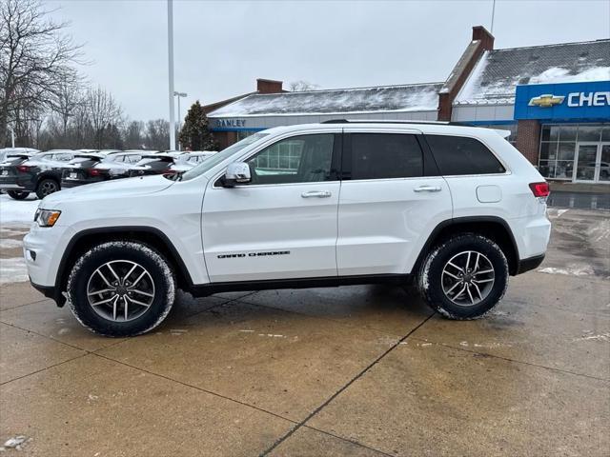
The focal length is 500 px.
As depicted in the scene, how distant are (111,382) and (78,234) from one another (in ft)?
4.22

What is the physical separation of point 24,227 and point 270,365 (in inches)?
346

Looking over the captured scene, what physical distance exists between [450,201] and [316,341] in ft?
5.78

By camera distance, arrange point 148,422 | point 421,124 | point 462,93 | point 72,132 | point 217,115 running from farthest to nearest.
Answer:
1. point 72,132
2. point 217,115
3. point 462,93
4. point 421,124
5. point 148,422

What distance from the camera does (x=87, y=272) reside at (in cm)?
417

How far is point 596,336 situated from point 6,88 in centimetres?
2421

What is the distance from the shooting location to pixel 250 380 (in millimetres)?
3578

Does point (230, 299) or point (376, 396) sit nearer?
point (376, 396)

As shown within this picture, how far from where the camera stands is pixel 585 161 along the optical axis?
85.4 feet

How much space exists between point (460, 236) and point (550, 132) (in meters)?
25.1

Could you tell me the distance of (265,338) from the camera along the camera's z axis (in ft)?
14.4

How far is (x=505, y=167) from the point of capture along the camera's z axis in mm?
4824

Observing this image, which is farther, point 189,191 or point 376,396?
point 189,191

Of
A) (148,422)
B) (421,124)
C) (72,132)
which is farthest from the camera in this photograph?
(72,132)

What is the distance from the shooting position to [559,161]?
1041 inches

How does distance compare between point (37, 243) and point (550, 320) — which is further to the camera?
point (550, 320)

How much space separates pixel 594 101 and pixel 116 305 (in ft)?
83.2

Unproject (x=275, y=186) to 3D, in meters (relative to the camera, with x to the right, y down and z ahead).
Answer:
(-0.25, -0.37, 4.36)

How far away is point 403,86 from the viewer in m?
33.7

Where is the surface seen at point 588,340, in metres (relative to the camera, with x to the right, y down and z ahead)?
(2.49, 0.98, 4.42)

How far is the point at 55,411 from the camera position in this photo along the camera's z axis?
124 inches

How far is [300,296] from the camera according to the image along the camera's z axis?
5656mm

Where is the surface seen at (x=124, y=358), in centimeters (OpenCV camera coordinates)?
(-141, 102, 394)
